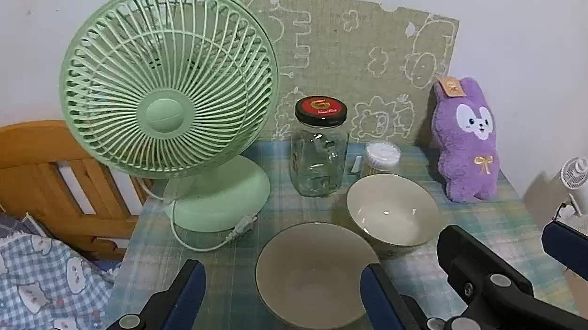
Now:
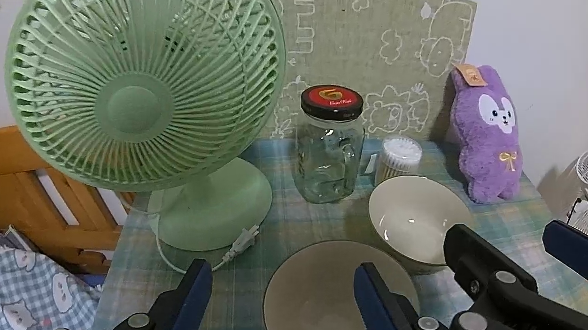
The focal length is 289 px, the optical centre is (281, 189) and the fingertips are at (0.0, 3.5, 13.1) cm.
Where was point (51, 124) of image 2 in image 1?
[97, 123]
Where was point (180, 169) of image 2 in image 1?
[196, 161]
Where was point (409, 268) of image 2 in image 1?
[380, 250]
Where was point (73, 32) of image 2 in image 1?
[119, 53]
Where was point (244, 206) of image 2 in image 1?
[245, 196]
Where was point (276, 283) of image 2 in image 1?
[266, 255]
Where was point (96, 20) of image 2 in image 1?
[137, 47]
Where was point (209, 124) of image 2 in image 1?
[219, 128]
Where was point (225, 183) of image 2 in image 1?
[229, 177]
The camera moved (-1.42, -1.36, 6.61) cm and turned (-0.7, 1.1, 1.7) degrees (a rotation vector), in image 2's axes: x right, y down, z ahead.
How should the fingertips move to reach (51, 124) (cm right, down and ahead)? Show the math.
Match in image 1: (97, 123)
Lens distortion: too large to triangulate
Depth: about 14.9 cm
Right of the camera: about -15.9 cm
Down from the camera: about -4.5 cm
Offset = (right, down, depth) - fingertips = (-15.9, -4.5, 14.9) - (0.0, 3.5, 13.1) = (-15.9, -8.0, 1.8) cm
Would closing now pinch that exact spot? no
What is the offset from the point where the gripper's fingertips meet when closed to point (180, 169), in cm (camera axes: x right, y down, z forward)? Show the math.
Match in image 1: (196, 161)
Lens distortion: small
Corrected for the turn = (196, 161) rotated by (0.7, -1.1, -1.7) degrees = (189, 160)
Disparity in x = 189 - 180 = 9 px, too small to triangulate
Depth: about 21.3 cm
Right of the camera: about -7.8 cm
Down from the camera: about -1.5 cm
Offset = (right, down, depth) - fingertips = (-7.8, -1.5, 21.3) - (0.0, 3.5, 13.1) = (-7.8, -5.0, 8.2) cm
Would closing now pinch that exact spot? no
